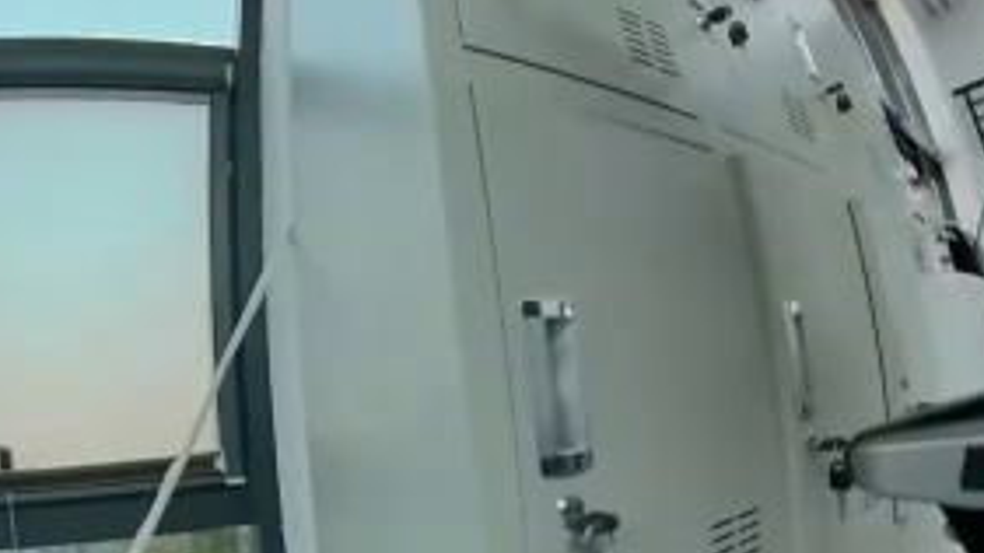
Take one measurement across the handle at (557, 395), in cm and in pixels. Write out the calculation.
Physical span ≈ 10.6 cm
Edges: (545, 300), (567, 474)
Span in the image = √((567 − 545)² + (474 − 300)²) = 175 px
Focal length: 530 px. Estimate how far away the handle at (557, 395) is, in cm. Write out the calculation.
Distance = focal length × physical span / span in the image = 530 × 10.6 / 175 = 32.1 cm
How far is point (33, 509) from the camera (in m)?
0.720
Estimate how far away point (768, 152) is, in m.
0.480
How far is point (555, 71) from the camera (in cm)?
35.8
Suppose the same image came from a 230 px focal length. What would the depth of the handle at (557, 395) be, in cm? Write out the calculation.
Distance = focal length × physical span / span in the image = 230 × 10.6 / 175 = 13.9 cm
